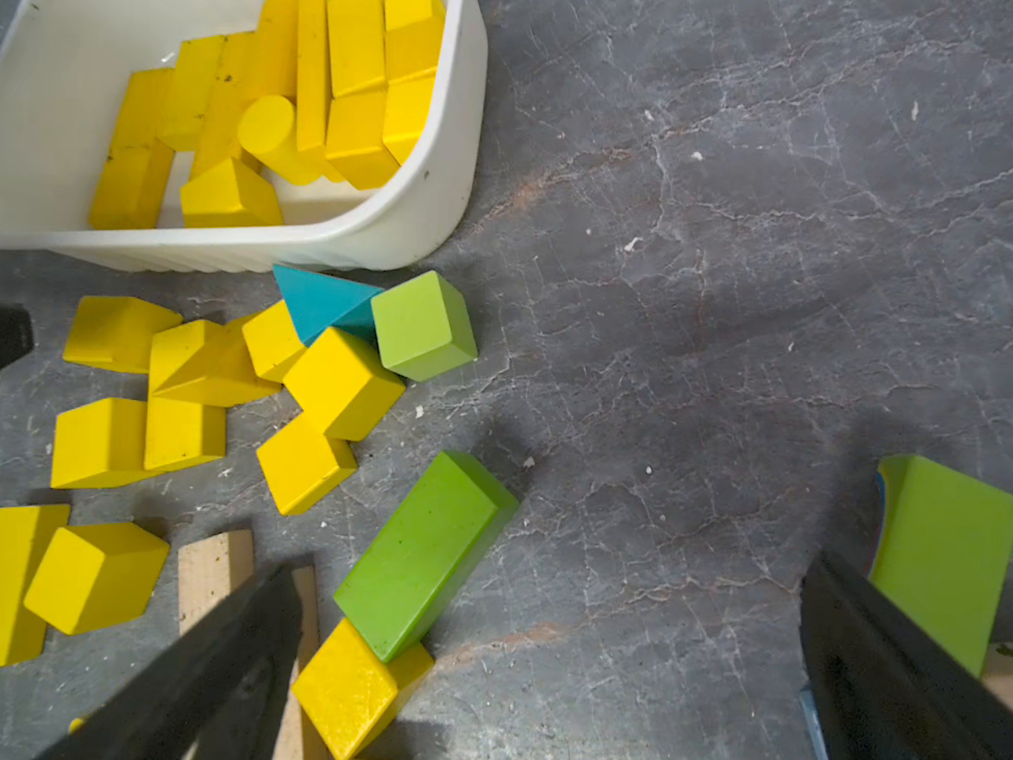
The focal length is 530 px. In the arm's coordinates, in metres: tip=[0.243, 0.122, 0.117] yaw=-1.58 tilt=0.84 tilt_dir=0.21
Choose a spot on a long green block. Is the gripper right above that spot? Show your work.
Long green block: pixel (426, 555)
Going straight down, the gripper lands at: (613, 555)
Gap right in the picture ≈ -0.061 m
Gap up in the picture ≈ -0.001 m
Picture right, in the arm's axes = (cos(yaw), sin(yaw)) = (cos(-1.58), sin(-1.58)) = (-0.009, -1.000)
Picture up, in the arm's axes = (-sin(yaw), cos(yaw)) = (1.000, -0.009)
Move = gap right · picture right + gap up · picture up = -0.061 · (-0.009, -1.000) + (-0.001) · (1.000, -0.009) = (0.000, 0.061) m
Goal = tip + move = (0.243, 0.122) + (0.000, 0.061) = (0.243, 0.183) m
Length of the move = √(0.000² + 0.061²) = 0.061 m
Lined up (within 0.02 m)? 0.061 ≥ 0.02, so no
